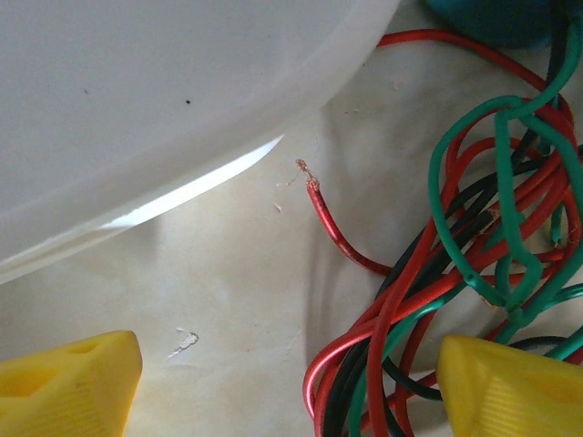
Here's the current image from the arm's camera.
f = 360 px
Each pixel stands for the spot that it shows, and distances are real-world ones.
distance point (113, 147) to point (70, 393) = 7 centimeters
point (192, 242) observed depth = 11 centimeters
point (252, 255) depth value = 11 centimeters
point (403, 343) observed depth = 11 centimeters
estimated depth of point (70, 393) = 7 centimeters
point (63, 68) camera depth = 11 centimeters
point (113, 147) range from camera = 11 centimeters
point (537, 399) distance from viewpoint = 6 centimeters
